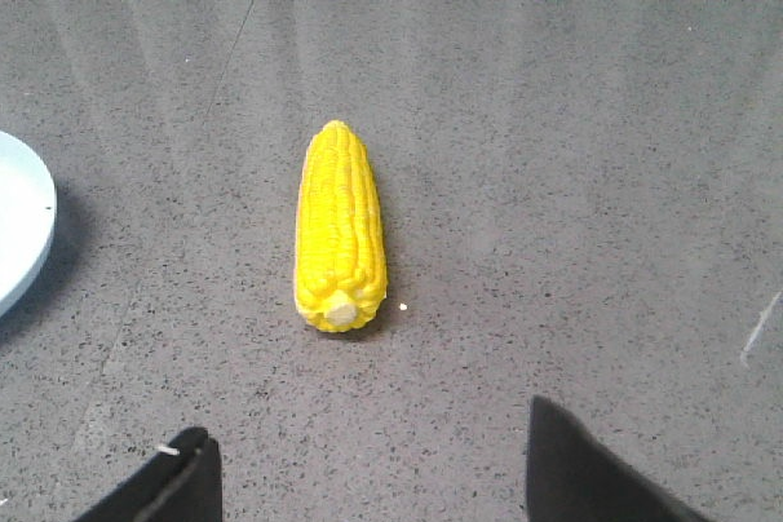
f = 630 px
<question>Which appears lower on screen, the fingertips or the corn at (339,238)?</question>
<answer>the fingertips</answer>
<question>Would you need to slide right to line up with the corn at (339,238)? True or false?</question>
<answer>false</answer>
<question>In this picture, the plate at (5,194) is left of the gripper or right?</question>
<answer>left</answer>
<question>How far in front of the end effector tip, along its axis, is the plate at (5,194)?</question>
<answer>32 cm</answer>
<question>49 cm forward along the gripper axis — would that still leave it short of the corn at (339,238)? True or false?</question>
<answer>false</answer>
